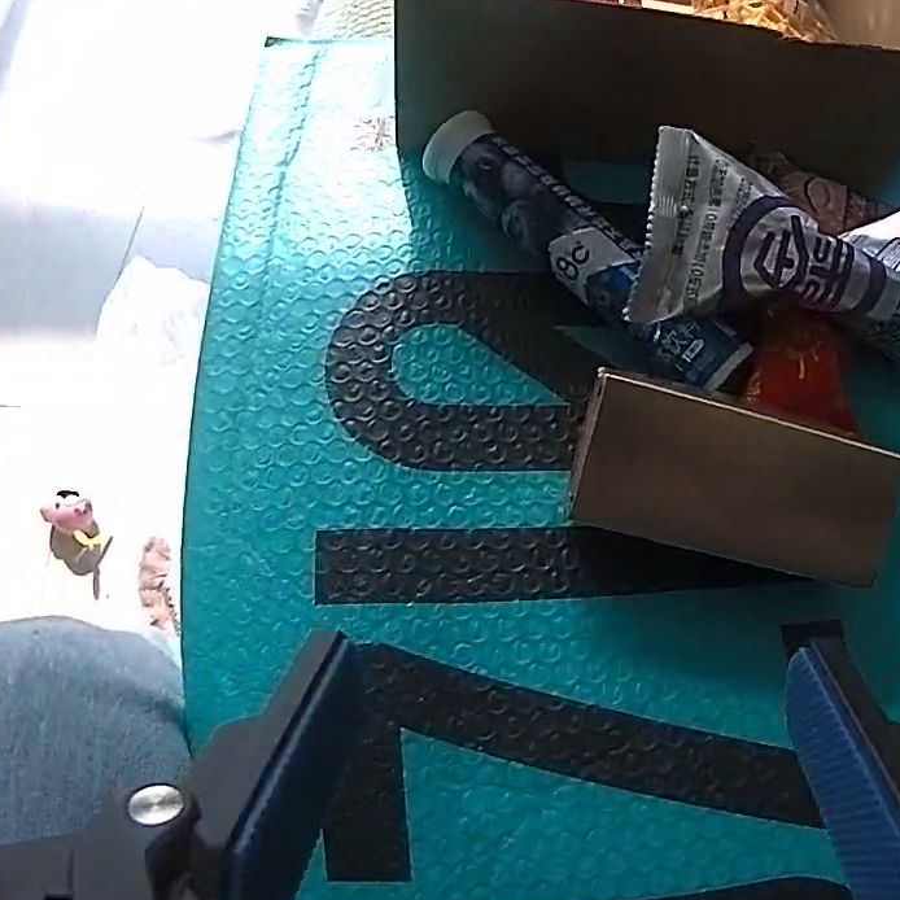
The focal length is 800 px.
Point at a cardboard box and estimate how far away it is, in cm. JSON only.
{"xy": [682, 467], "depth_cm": 22.7}
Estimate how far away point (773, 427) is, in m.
0.225
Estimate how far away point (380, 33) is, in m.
0.370
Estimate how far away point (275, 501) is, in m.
0.246
